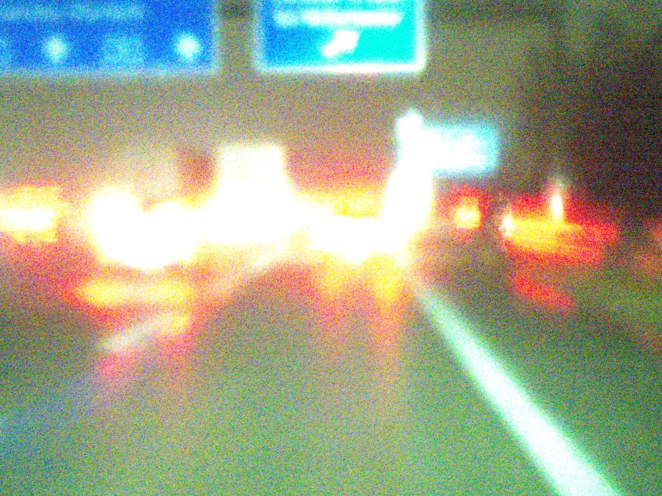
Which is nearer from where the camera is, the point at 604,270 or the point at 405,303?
the point at 604,270

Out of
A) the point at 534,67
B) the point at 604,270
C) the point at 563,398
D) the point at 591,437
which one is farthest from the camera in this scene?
the point at 534,67

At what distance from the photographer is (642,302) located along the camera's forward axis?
24.4 m

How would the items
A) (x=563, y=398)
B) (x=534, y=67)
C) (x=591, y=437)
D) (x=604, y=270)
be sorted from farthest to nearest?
(x=534, y=67), (x=604, y=270), (x=563, y=398), (x=591, y=437)

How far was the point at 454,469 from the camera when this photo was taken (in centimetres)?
940

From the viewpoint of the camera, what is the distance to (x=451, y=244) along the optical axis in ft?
152

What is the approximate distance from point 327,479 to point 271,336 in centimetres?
3738

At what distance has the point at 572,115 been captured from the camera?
4622 cm

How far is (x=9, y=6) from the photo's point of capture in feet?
151

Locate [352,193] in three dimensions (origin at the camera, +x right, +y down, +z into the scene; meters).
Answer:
(0.62, -1.54, 46.28)

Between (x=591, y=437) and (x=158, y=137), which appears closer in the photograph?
(x=591, y=437)

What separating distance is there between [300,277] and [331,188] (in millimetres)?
2690

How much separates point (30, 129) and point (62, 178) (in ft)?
5.53

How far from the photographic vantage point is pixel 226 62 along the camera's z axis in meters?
46.0

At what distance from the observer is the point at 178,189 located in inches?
1828

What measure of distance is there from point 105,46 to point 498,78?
11180mm

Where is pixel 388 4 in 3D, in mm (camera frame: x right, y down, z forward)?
(1621, -6880, 45907)

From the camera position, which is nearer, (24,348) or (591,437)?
(591,437)

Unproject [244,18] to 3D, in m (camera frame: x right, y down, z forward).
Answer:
(-2.46, -6.47, 45.95)

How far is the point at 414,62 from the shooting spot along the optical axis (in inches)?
1807

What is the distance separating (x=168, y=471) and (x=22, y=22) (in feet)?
126

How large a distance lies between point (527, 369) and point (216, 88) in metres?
31.9

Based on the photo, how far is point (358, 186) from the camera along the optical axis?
152 feet
